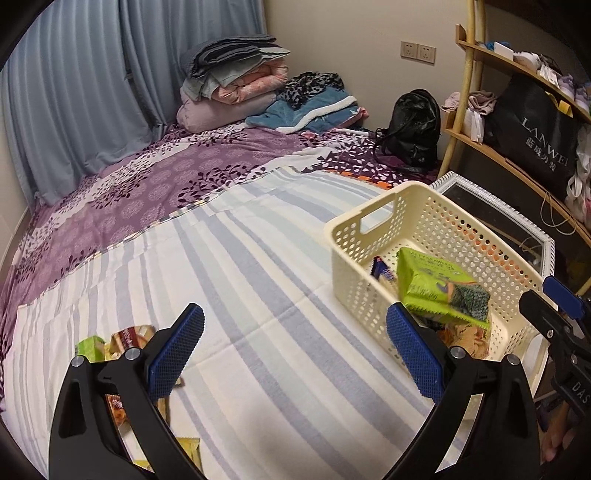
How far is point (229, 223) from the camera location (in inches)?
17.19

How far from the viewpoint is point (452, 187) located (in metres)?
0.511

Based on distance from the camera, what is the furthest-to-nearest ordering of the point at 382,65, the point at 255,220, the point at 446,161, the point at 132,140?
1. the point at 132,140
2. the point at 382,65
3. the point at 446,161
4. the point at 255,220

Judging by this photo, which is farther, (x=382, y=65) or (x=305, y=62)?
(x=305, y=62)

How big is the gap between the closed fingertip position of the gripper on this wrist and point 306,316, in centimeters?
15.3

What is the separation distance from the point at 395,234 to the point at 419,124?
1.929 ft

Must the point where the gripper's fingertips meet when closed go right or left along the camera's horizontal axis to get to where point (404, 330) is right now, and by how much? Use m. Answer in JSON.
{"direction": "right", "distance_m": 0.050}

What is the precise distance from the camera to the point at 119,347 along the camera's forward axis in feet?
0.622

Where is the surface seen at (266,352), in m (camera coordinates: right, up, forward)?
(-0.030, -0.128, 0.242)

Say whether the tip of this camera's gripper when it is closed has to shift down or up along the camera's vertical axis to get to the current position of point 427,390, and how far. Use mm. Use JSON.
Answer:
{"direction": "down", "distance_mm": 21}

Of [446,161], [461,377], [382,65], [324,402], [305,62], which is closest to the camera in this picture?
[461,377]

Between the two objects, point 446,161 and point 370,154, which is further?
point 370,154

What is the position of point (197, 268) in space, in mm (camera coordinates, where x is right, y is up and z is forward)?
(-157, -43, 347)

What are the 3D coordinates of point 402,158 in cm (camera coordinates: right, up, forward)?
(42.4, 32.5, 77.0)

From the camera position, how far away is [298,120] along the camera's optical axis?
100.4cm

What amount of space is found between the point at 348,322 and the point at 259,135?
95.6 cm

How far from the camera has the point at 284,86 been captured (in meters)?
1.068

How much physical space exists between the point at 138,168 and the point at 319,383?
3.693 feet

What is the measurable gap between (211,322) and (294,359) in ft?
0.392

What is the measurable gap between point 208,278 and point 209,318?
2.80 inches

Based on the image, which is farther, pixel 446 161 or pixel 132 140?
pixel 132 140

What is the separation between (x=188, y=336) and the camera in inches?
3.56

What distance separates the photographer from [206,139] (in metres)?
0.997

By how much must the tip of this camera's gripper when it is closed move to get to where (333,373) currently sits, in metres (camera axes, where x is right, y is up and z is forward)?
(0.045, -0.110, 0.087)

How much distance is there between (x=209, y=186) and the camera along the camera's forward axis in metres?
0.688

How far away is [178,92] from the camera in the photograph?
3.608 feet

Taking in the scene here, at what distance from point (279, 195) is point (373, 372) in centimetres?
40.7
